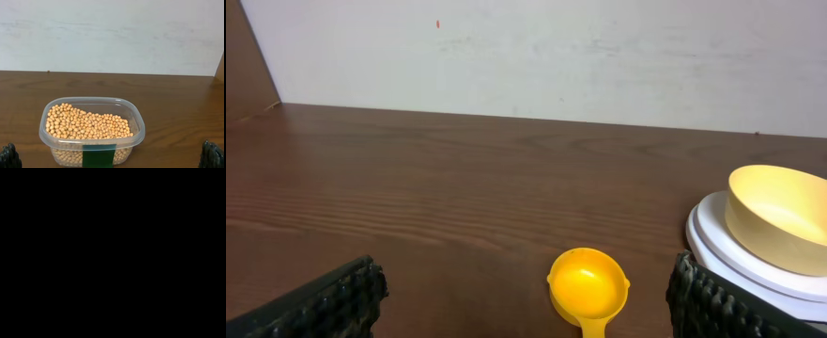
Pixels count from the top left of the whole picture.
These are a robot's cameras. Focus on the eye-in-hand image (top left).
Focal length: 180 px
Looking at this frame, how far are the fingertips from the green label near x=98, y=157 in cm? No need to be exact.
18 centimeters
